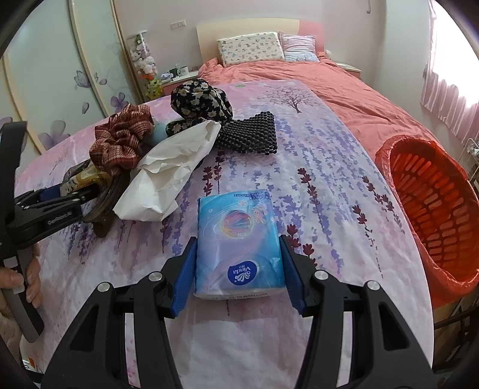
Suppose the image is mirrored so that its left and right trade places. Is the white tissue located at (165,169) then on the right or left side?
Right.

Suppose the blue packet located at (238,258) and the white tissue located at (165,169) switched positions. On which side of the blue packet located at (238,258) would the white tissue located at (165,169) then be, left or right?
Right.

